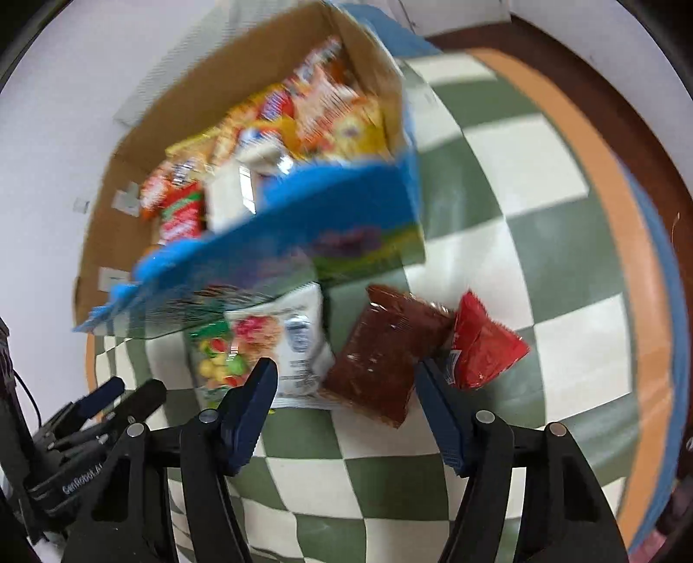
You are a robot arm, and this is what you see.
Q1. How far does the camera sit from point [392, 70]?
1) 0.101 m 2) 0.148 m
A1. 1

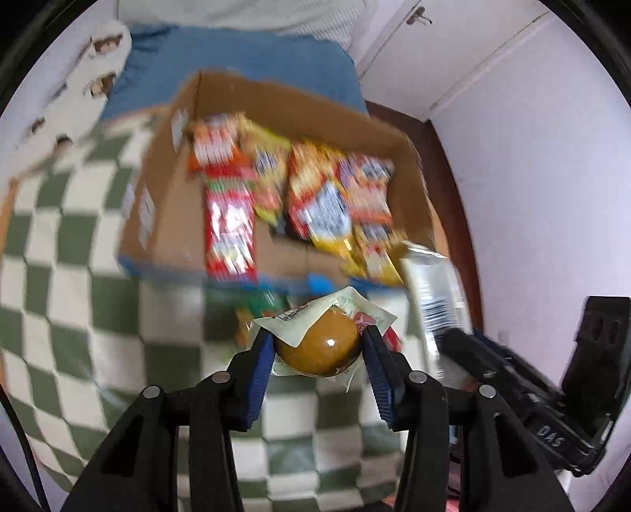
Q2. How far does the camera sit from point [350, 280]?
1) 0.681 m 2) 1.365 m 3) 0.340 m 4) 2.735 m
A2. 3

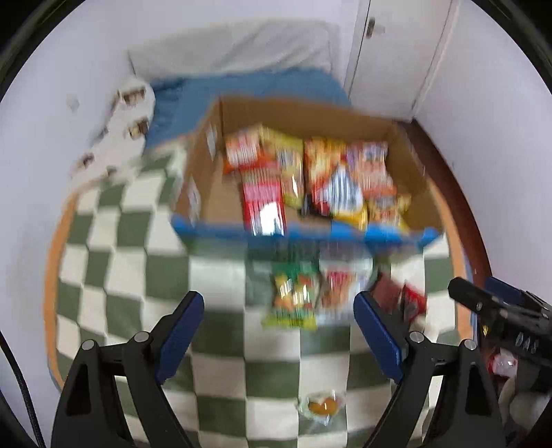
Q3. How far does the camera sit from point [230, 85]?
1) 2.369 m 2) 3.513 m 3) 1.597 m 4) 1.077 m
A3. 4

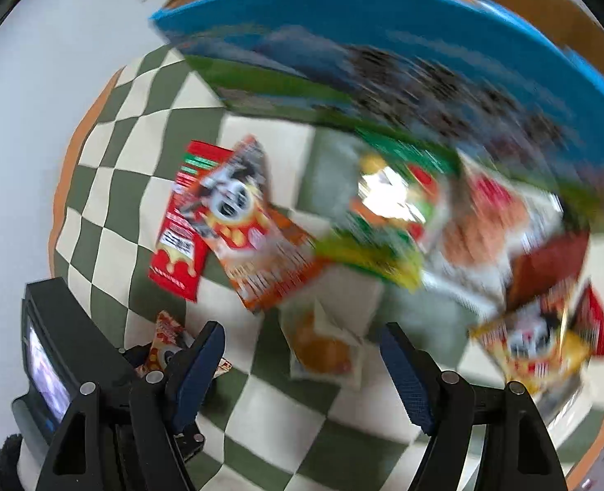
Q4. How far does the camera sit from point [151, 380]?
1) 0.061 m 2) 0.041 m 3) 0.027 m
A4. 1

